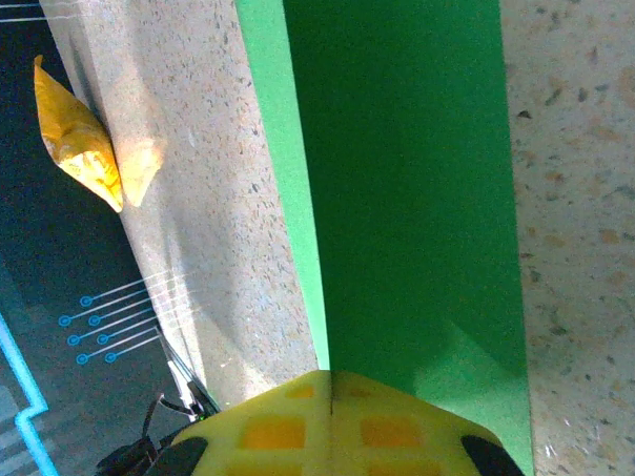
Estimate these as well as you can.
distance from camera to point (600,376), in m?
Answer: about 0.076 metres
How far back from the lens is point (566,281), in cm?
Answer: about 7.5 centimetres
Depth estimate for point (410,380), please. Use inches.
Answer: about 4.0 inches
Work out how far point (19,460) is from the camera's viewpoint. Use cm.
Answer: about 65.4 centimetres
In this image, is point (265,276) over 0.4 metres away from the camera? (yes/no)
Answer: no
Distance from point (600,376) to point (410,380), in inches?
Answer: about 1.6 inches
